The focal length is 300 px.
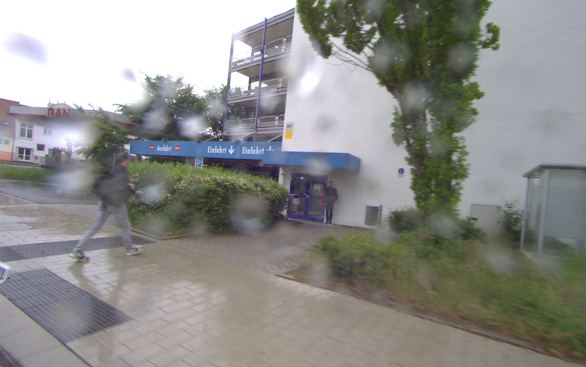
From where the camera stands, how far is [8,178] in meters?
17.6

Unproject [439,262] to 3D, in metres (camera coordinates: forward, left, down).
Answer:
(5.31, -2.56, 1.19)

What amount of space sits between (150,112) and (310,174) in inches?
726

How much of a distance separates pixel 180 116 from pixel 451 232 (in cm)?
2475

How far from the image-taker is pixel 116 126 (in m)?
23.3

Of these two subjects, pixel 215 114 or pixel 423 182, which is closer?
pixel 423 182

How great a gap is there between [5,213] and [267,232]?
6489 mm

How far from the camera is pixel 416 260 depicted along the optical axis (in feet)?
17.5

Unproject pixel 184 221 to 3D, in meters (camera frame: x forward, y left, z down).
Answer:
(7.41, 2.71, 0.71)

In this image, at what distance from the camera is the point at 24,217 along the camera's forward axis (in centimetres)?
703

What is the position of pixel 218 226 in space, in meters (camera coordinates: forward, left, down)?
(8.21, 2.06, 0.92)

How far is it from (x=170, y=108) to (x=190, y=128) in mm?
2329

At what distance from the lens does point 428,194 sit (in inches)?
248

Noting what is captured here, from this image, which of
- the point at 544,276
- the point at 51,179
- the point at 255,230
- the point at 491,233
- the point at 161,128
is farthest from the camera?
the point at 161,128

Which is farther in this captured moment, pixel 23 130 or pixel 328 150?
pixel 23 130

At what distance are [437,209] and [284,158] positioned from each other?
318 inches

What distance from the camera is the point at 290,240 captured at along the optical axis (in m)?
8.07

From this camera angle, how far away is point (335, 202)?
13.2 metres

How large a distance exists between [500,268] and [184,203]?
7.14 meters

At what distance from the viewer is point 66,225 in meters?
6.77

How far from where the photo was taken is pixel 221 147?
18.8 meters

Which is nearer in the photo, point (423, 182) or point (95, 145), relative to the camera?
point (423, 182)

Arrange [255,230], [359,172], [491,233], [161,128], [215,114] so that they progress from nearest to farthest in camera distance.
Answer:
[255,230], [491,233], [359,172], [161,128], [215,114]
